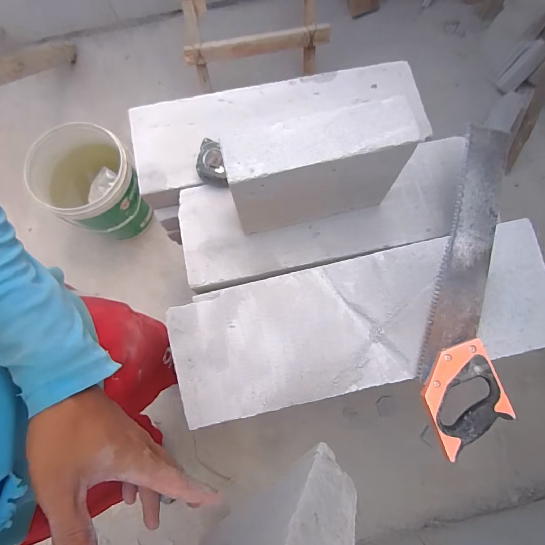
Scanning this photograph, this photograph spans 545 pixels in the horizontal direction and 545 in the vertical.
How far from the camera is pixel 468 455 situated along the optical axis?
1.24m

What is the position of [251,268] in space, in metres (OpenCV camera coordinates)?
(-0.038, -0.007, 0.624)

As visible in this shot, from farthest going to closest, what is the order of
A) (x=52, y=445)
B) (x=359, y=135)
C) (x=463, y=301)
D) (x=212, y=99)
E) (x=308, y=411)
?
(x=308, y=411) > (x=212, y=99) > (x=463, y=301) > (x=359, y=135) > (x=52, y=445)

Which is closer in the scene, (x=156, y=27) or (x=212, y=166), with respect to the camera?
(x=212, y=166)

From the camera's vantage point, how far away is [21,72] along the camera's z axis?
1083mm

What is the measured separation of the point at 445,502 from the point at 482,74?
5.381 ft

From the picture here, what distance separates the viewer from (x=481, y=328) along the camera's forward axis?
1.699ft

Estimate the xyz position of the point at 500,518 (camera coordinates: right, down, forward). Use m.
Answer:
(0.698, 0.753, 1.053)

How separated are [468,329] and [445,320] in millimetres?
35

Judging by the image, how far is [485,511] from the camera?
1093mm

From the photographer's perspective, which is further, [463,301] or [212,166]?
[212,166]

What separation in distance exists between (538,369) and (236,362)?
125.4cm

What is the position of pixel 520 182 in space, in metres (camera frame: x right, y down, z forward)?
(1.017, -0.367, 1.408)

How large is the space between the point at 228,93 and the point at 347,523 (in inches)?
29.26

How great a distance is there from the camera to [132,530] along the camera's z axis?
116.6 cm

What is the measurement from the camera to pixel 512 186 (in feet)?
4.61

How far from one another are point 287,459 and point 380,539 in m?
0.37

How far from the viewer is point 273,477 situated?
1.13 metres

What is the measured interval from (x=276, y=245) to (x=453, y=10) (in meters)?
1.61

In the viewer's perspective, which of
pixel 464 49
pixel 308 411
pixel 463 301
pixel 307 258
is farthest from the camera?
pixel 464 49

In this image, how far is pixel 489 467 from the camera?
1.19m

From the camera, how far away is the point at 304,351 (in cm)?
52.4

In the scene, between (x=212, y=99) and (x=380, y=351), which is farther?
(x=212, y=99)
